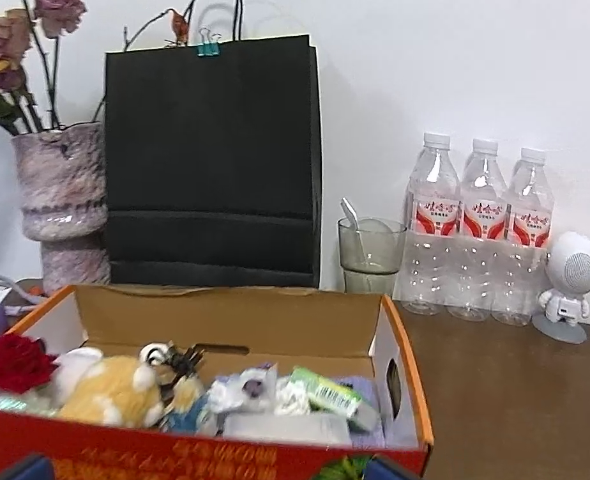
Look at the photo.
Input: Is the spot at pixel (542, 405) set back farther from the camera than the spot at pixel (456, 351)? Reply YES or NO.
Output: NO.
Input: Which is farther out, the spot at pixel (528, 174) or the spot at pixel (18, 424)?
Output: I'd go with the spot at pixel (528, 174).
Input: Tell me how far into the scene the spot at pixel (323, 215) sits, measured from the camera. In cm, please.
Output: It's roughly 63.8 cm from the lens.
Input: Is the spot at pixel (454, 261) less than 30 cm from the camera? Reply YES or NO.
Output: NO.
Input: Measure the spot at pixel (323, 215) to the spot at pixel (564, 48), straight line. In cm, please.
Output: My estimate is 42.1 cm.
Input: I'd like the distance from the camera to the spot at pixel (564, 48). In cm, please.
Output: The spot at pixel (564, 48) sits about 52.6 cm away.
Input: So how far is the spot at pixel (456, 351) from the spot at pixel (528, 174)? In cm, please.
Output: Roughly 24.3 cm in a straight line.
Input: How far do you reckon the spot at pixel (18, 424) is from the spot at pixel (454, 261)? In cm, please.
Output: Close to 50.6 cm.
